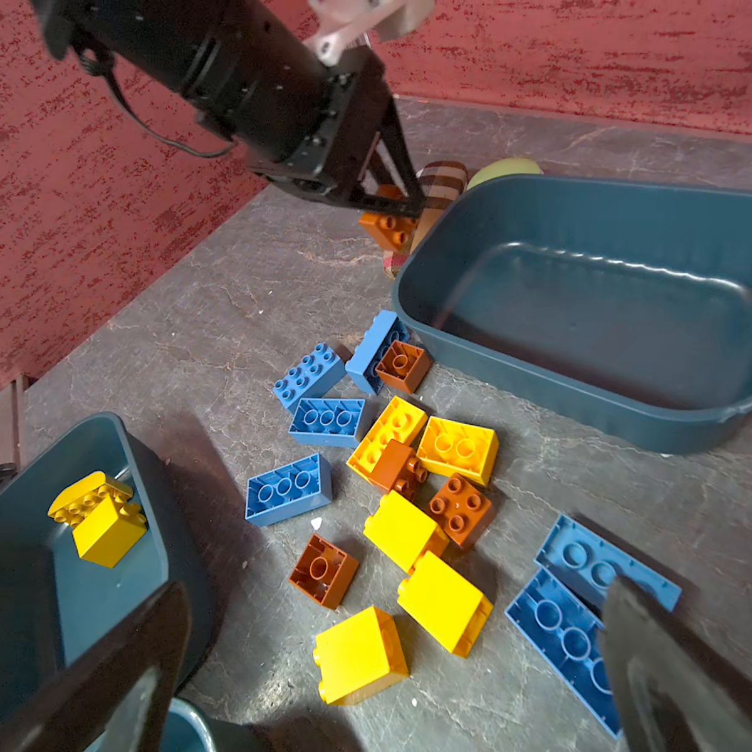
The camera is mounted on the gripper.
Along the image's horizontal, which way should someone push the yellow brick at (x=440, y=599) to move it toward the blue lego at (x=578, y=554), left or right? Format: JSON
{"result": "right"}
If the yellow brick at (x=440, y=599) rolls and bumps the blue brick at (x=293, y=489), does the blue brick at (x=293, y=489) get pushed right or left as the camera sees it? Format: JSON
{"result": "left"}
In an unmirrored copy of the camera image, which side of the blue brick at (x=293, y=489) would the blue lego at (x=578, y=554) appear on: left or right? Format: JSON
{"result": "right"}
